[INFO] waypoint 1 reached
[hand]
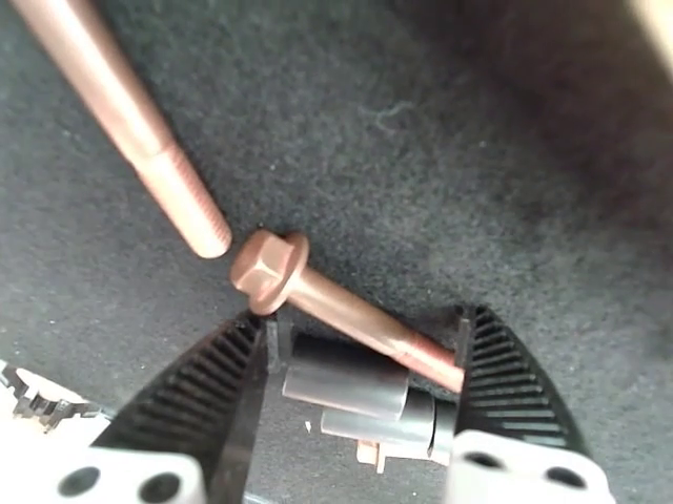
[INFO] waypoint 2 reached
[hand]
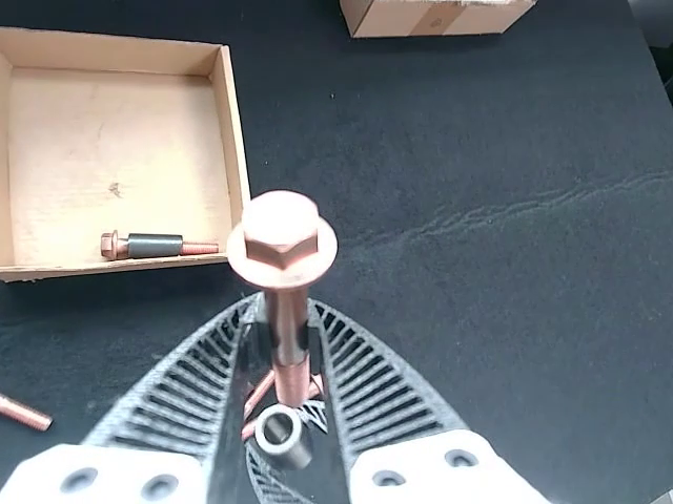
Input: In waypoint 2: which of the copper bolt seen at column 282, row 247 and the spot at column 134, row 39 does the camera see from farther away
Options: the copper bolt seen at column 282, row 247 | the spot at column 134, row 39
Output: the spot at column 134, row 39
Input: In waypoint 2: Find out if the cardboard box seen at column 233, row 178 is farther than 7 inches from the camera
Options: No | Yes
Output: Yes
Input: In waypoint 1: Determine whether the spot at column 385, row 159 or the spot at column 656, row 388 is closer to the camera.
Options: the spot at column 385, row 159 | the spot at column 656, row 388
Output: the spot at column 385, row 159
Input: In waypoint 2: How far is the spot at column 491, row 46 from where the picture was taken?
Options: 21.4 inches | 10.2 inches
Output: 21.4 inches
